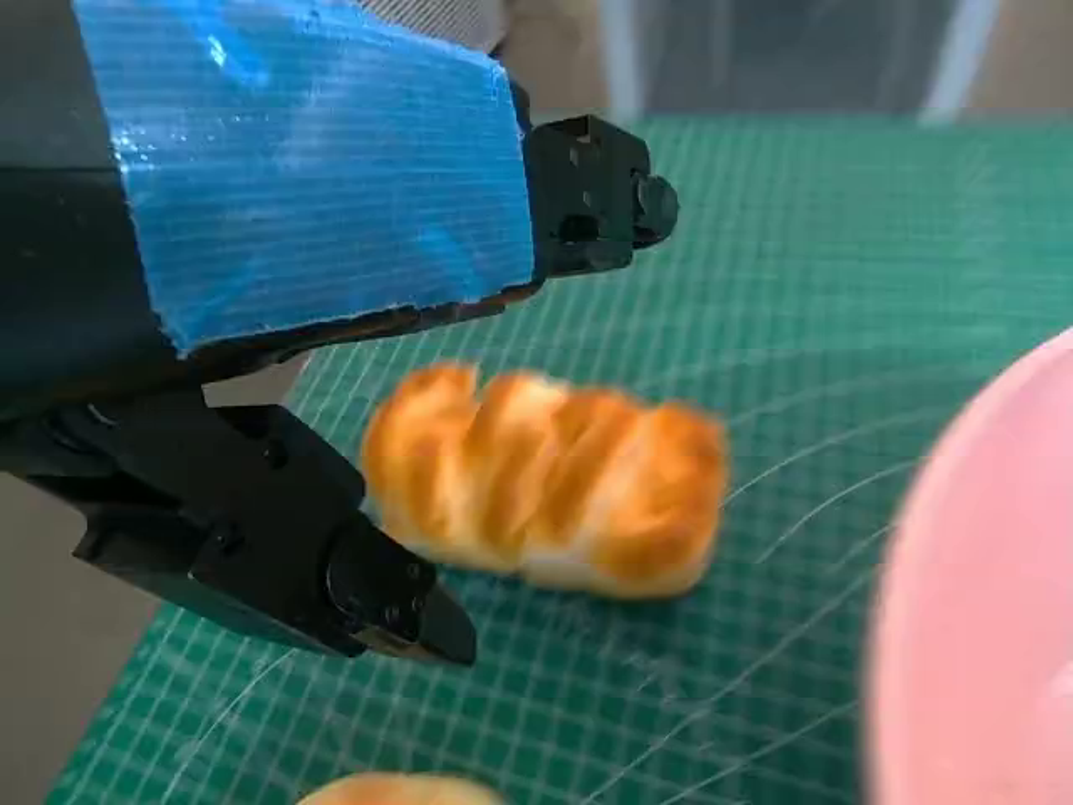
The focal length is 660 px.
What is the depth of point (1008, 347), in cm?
22.7
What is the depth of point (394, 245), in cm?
6.8
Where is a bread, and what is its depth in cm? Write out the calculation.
Location: (542, 478)
Edge pixels: (362, 443), (718, 516)
Size in pixels = sqrt((718 - 362)^2 + (516 - 443)^2) = 363 px
True size: about 10.5 cm
Depth = focal length * true size / size in pixels = 660 * 10.5 / 363 = 19.1 cm
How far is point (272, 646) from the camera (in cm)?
21.3
